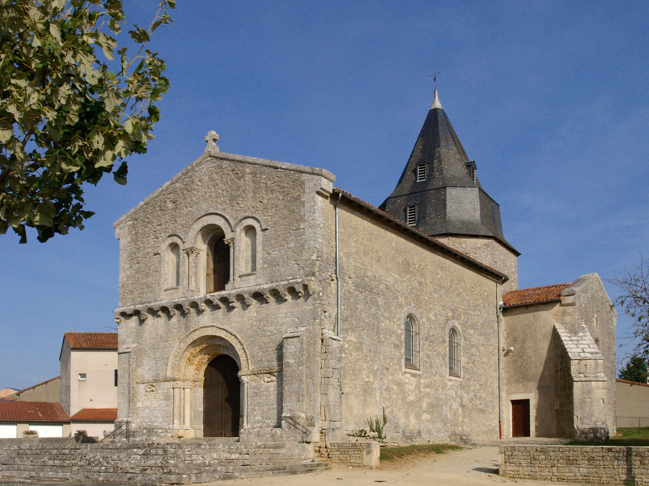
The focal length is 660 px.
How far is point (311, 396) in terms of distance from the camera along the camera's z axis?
1480 cm

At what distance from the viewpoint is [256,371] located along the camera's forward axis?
15.8 m

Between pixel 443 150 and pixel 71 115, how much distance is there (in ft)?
75.2

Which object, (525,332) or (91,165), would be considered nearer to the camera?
(91,165)

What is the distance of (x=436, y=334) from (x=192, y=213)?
804 cm

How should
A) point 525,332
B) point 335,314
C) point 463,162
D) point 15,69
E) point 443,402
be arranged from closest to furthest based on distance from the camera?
point 15,69, point 335,314, point 443,402, point 525,332, point 463,162

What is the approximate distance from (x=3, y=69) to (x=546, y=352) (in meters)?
19.9

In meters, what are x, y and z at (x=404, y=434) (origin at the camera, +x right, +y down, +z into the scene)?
(2.14, 5.10, 17.58)

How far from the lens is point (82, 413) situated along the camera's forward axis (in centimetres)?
3266

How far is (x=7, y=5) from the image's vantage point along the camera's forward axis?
6.80m

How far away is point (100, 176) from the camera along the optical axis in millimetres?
7629

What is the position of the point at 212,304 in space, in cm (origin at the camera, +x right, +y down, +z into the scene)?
(-285, 156, 1681)

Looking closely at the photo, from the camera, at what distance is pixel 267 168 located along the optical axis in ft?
54.9

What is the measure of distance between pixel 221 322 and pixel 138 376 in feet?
10.6

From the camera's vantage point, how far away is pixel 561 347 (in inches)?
867

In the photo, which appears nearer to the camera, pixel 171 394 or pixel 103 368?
pixel 171 394

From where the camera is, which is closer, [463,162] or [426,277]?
[426,277]

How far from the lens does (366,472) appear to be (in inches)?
543

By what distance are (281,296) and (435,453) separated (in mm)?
6002

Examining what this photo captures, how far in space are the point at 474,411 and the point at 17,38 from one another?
58.9 ft

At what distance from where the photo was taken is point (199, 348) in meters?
17.1

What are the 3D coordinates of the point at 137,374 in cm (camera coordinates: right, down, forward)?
(-508, 358, 1798)

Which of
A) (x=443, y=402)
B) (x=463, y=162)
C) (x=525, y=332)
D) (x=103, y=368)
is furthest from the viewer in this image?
(x=103, y=368)
